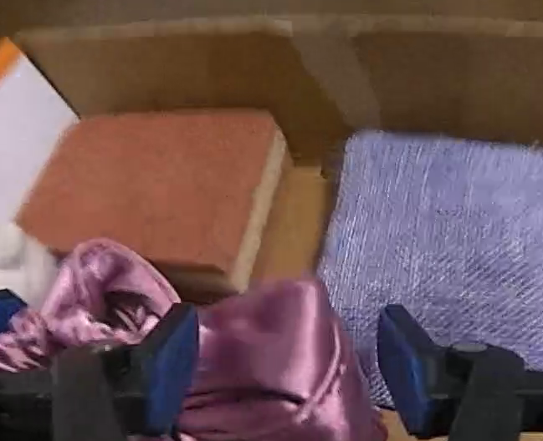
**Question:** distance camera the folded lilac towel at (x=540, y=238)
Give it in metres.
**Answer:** 0.166 m

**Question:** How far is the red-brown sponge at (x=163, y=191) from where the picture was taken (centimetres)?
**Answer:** 22.2 cm

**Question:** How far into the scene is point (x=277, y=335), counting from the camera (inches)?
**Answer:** 5.4 in

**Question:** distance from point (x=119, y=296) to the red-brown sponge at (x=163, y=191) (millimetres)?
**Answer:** 48 mm

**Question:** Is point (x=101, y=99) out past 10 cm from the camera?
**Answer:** yes

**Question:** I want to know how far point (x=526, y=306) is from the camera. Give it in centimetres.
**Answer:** 15.9 cm

